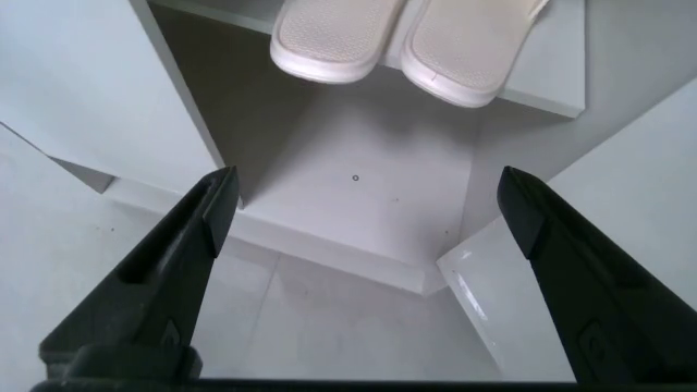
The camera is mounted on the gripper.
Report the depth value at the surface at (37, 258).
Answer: About 57.2 cm.
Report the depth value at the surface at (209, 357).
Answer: About 51.8 cm.
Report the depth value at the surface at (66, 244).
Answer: About 58.2 cm.
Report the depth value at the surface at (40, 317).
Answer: About 53.3 cm.
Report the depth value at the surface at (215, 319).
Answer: About 53.5 cm.
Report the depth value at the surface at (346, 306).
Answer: About 53.9 cm.
